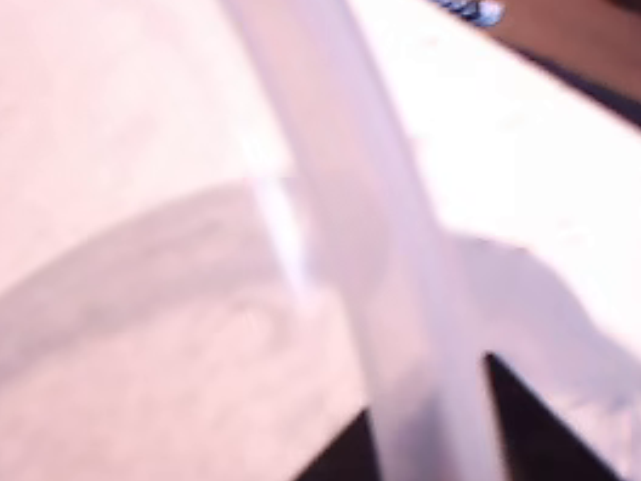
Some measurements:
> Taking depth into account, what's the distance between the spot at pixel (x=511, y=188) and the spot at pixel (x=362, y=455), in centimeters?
Around 9.7 cm.
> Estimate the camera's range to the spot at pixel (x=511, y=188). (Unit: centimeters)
That's 19.3 cm.
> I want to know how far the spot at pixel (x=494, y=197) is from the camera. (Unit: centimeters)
I'd say 19.4 cm.
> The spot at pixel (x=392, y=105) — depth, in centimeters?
Maybe 22.4 cm.
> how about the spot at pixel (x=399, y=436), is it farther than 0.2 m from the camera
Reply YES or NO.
NO
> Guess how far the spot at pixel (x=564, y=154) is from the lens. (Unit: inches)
The depth is 7.4 in.
